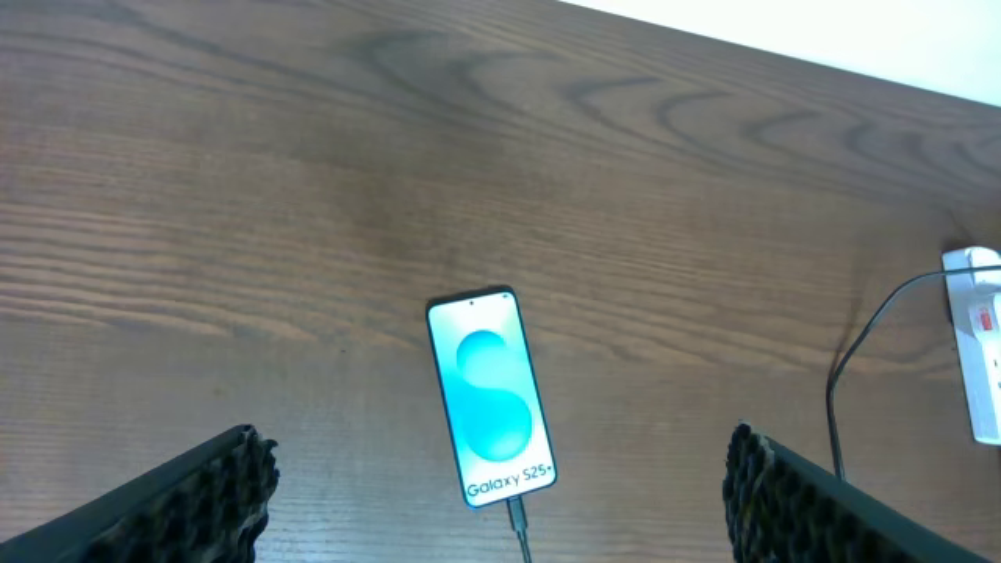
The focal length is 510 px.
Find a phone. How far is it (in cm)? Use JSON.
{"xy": [505, 462], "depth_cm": 38.9}
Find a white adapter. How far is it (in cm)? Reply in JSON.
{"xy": [975, 288], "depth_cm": 52.7}
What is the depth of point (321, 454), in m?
0.365
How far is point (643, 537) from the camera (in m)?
0.412
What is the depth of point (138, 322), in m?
0.353
